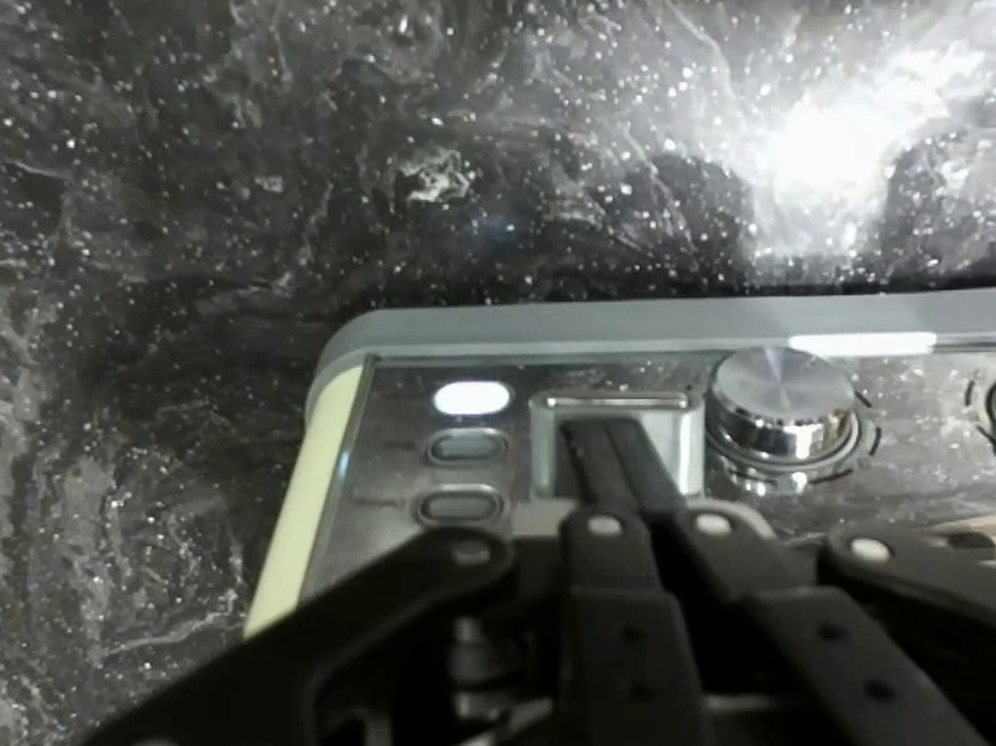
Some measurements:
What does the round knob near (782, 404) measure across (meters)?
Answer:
0.028m
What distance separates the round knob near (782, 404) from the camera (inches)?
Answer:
7.5in
